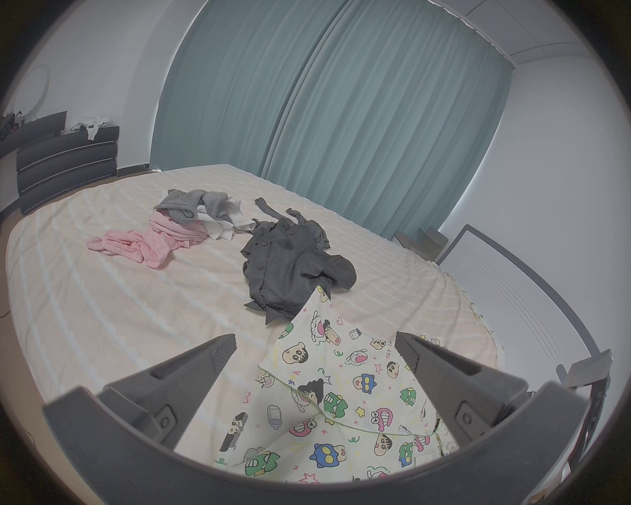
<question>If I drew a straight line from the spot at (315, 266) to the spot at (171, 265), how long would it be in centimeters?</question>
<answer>34.2 cm</answer>
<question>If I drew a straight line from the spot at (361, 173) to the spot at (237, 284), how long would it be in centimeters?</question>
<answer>132.6 cm</answer>
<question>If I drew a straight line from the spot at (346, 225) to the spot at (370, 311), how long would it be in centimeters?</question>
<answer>69.4 cm</answer>
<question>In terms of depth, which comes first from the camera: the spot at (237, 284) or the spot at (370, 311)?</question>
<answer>The spot at (237, 284)</answer>
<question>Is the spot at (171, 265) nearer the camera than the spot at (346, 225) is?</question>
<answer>Yep</answer>
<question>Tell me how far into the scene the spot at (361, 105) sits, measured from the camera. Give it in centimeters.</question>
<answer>104.5 cm</answer>
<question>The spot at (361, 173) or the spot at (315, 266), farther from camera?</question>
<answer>The spot at (361, 173)</answer>
